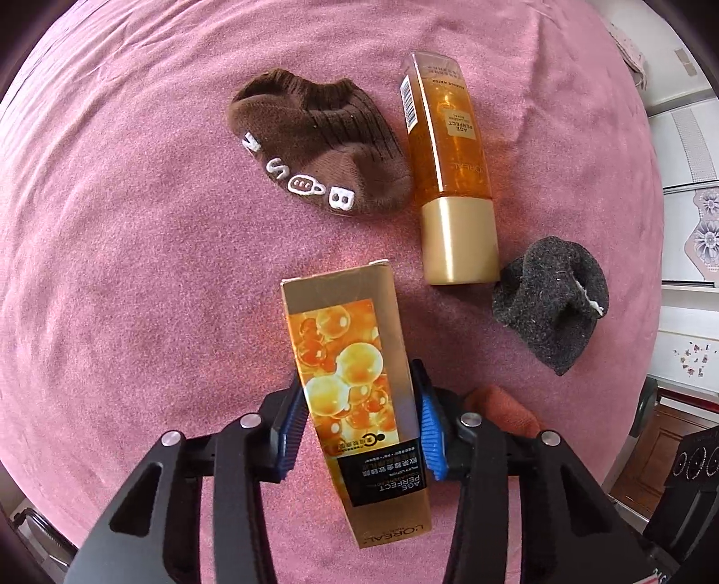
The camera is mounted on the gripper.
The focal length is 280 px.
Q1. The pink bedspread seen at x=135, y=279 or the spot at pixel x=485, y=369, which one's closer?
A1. The pink bedspread seen at x=135, y=279.

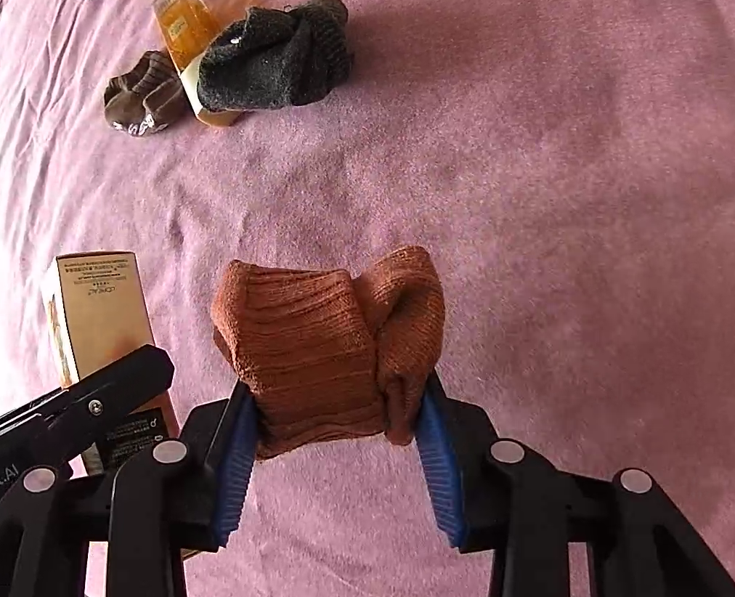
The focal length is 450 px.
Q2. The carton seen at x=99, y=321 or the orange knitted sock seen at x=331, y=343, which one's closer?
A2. The orange knitted sock.

